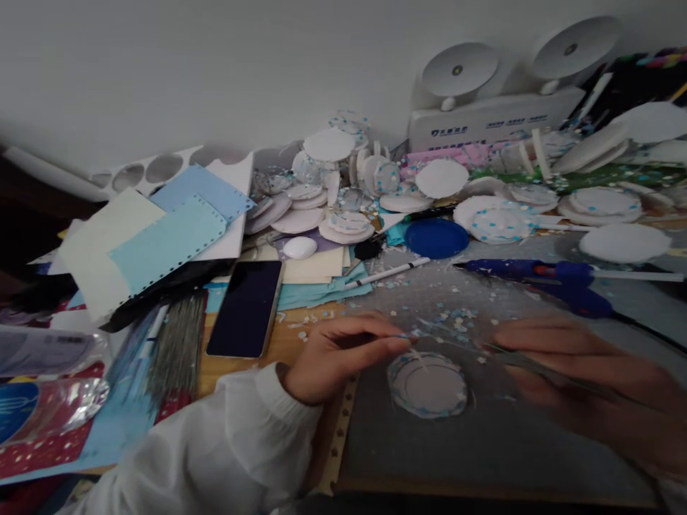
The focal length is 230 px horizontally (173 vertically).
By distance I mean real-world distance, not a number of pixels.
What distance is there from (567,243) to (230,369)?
467 mm

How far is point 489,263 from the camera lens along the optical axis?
0.810 ft

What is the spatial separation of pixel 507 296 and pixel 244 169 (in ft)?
1.405

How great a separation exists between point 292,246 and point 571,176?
1.343 ft

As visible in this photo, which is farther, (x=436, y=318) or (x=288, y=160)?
(x=288, y=160)

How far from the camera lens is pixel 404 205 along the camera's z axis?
349 millimetres

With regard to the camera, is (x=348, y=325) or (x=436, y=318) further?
(x=436, y=318)

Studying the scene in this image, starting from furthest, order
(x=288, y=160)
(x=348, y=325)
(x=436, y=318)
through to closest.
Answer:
1. (x=288, y=160)
2. (x=436, y=318)
3. (x=348, y=325)

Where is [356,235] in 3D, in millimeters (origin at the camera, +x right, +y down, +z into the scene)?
(18, -41, 316)

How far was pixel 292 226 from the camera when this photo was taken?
0.335m

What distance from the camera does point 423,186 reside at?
31.6 cm

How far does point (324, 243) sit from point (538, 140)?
0.304m

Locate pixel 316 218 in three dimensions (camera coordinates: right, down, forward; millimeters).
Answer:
(-43, -82, 360)

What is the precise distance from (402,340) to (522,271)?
0.150 metres

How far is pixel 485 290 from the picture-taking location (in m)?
0.272

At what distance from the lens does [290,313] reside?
293 millimetres

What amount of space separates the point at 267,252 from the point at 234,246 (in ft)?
0.182

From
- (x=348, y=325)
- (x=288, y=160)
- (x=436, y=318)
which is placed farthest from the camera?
(x=288, y=160)

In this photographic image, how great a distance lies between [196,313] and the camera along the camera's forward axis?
0.314 meters

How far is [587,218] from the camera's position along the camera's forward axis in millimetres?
305

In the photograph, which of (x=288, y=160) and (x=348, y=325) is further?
(x=288, y=160)

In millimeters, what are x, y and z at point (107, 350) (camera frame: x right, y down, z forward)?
(-313, 163, 294)

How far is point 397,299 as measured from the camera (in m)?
0.281
